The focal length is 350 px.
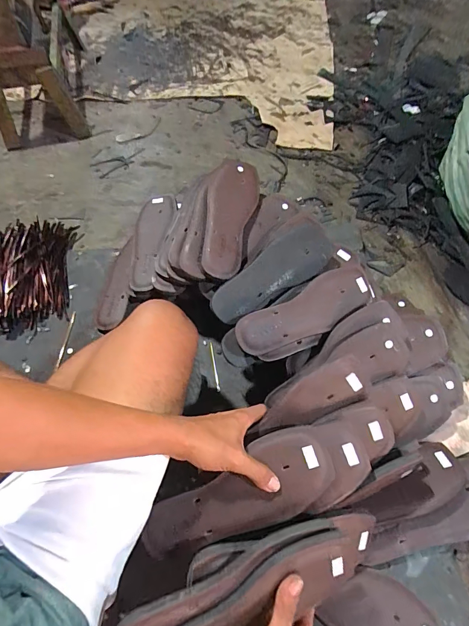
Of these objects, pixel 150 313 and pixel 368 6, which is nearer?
pixel 150 313

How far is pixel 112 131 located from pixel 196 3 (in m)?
1.02

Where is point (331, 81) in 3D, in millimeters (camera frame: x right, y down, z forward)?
(324, -777, 1189)

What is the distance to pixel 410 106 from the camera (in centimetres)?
104.2

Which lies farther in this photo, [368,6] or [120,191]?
[368,6]

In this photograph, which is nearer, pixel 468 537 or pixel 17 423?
pixel 17 423

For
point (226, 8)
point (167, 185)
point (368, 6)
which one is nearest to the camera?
point (167, 185)

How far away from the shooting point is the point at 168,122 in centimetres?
108.2

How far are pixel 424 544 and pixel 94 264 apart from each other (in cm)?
79.7

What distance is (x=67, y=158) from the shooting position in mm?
1039

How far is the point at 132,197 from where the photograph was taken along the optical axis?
0.94 metres

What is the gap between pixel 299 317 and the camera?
56.7cm

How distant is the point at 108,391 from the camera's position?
438 mm

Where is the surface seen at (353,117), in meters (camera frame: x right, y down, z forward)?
(0.357, -0.585, 1.064)

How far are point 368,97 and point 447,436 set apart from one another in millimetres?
1015

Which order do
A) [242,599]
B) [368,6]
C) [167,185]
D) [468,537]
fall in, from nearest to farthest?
[242,599] → [468,537] → [167,185] → [368,6]

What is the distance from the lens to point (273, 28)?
1398mm

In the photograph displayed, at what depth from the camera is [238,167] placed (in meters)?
0.68

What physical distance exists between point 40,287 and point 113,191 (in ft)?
1.18

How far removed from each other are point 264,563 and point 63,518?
0.710 ft

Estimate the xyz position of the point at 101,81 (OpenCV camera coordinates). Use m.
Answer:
(-0.478, -0.832, 1.276)

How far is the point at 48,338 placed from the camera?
0.73 metres

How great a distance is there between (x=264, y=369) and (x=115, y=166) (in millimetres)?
738
